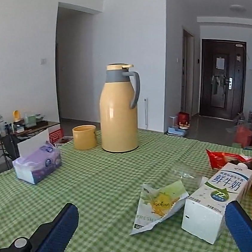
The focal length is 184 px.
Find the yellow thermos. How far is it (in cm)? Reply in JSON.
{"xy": [119, 110], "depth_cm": 60.3}
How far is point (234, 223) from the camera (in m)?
0.094
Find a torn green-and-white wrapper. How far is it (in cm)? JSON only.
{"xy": [158, 205], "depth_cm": 37.9}
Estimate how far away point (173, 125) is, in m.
3.257
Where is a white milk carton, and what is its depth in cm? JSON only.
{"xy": [216, 200], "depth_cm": 29.5}
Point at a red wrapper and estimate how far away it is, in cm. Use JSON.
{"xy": [224, 159], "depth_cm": 46.6}
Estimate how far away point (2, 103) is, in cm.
176.8
